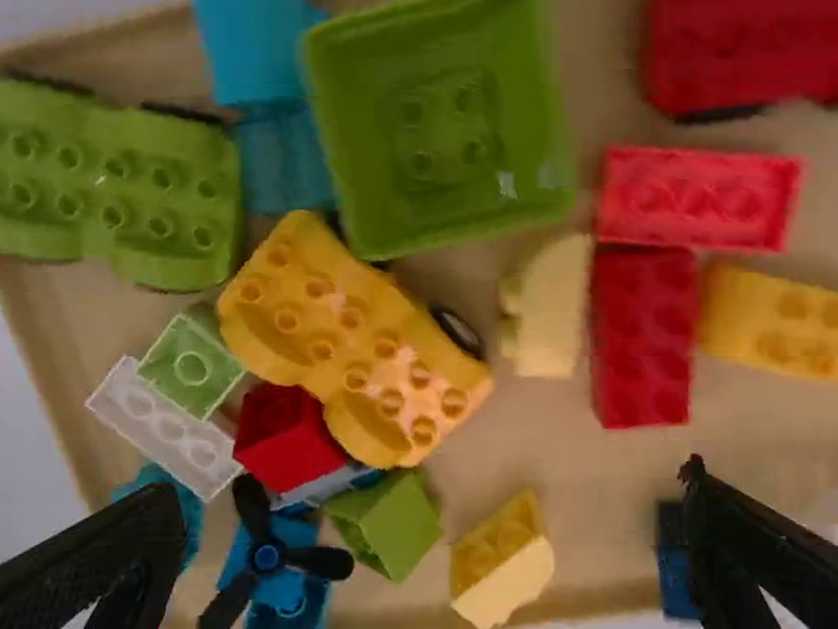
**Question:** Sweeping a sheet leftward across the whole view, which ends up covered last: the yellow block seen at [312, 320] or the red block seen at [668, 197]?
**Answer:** The yellow block

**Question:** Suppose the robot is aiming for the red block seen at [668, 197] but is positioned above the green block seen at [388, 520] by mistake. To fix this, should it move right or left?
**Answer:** Right

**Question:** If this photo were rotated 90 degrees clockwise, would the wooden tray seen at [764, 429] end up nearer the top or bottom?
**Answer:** Bottom

